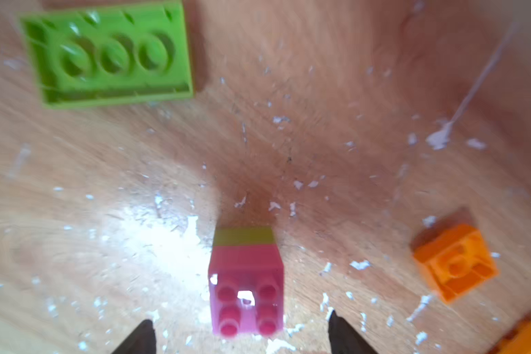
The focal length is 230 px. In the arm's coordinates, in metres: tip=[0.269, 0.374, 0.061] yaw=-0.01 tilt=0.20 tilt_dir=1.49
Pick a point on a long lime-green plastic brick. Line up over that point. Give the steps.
Long lime-green plastic brick: at (110, 53)
Going straight down, the gripper lands at: (244, 325)
Error right in the image ≈ -0.059 m
Error up in the image ≈ 0.104 m
Image right, in the arm's axes = (cos(yaw), sin(yaw)) = (cos(-0.01), sin(-0.01)) = (1.000, -0.010)
Image up, in the arm's axes = (-sin(yaw), cos(yaw)) = (0.010, 1.000)
Move = error right × image right + error up × image up = -0.059 × (1.000, -0.010) + 0.104 × (0.010, 1.000) = (-0.058, 0.105) m
Goal = tip + move = (0.269, 0.374) + (-0.058, 0.105) = (0.211, 0.479) m
Distance to move = √((-0.058)² + 0.105²) = 0.120 m
Lined up to begin with (within 0.02 m)? 0.120 ≥ 0.02, so no
